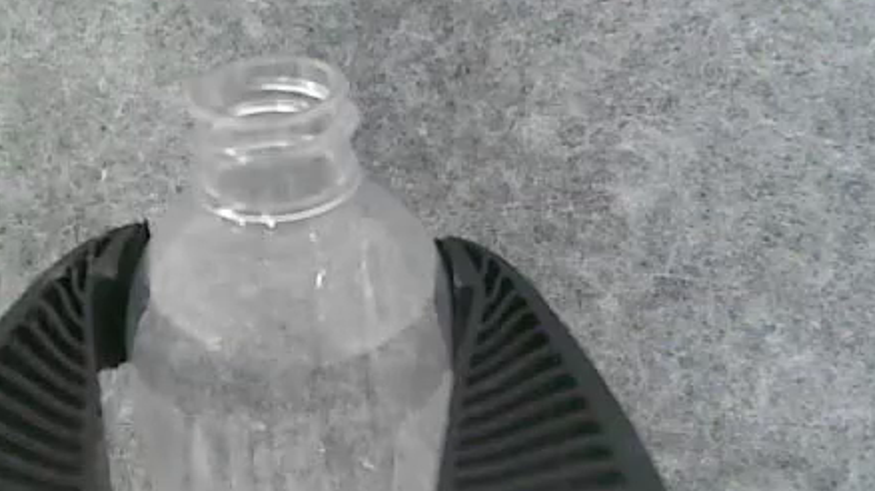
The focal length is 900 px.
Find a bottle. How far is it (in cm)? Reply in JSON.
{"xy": [290, 328], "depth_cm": 12.0}
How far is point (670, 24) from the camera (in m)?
0.203
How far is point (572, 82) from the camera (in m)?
0.202
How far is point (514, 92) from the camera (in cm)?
20.3
